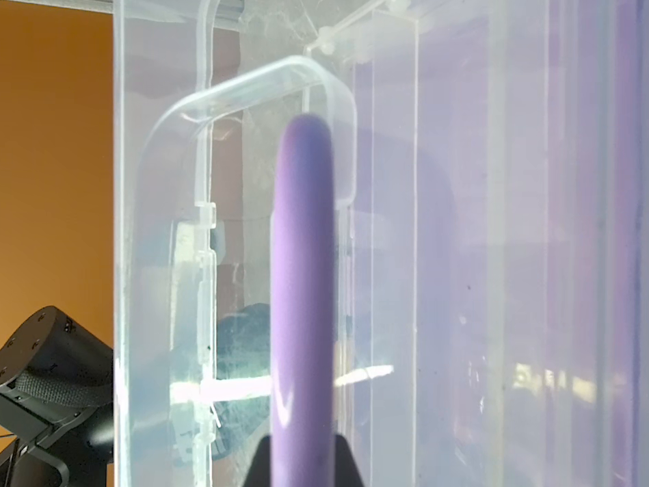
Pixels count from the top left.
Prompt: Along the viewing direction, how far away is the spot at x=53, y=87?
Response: Somewhere near 70.9 centimeters.

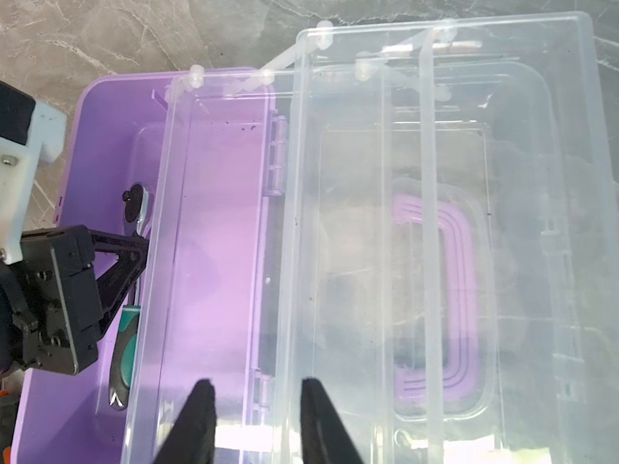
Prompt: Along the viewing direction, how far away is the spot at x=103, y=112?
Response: Somewhere near 27.0 centimeters.

